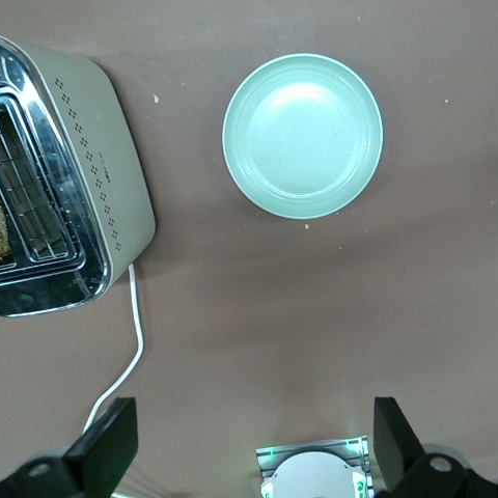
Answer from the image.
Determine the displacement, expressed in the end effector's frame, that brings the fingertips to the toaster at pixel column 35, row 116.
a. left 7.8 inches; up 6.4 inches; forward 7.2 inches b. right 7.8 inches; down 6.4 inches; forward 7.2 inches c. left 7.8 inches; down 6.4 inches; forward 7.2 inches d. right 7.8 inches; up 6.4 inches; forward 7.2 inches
a. left 7.8 inches; up 6.4 inches; forward 7.2 inches
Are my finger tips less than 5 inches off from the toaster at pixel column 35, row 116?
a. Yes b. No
b. No
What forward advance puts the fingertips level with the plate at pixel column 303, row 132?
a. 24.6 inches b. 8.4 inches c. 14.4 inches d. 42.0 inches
c. 14.4 inches
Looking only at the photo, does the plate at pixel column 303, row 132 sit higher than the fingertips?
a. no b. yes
b. yes
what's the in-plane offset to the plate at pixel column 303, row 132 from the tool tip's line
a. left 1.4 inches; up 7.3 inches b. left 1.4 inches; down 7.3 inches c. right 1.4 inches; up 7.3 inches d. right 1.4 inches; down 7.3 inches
c. right 1.4 inches; up 7.3 inches
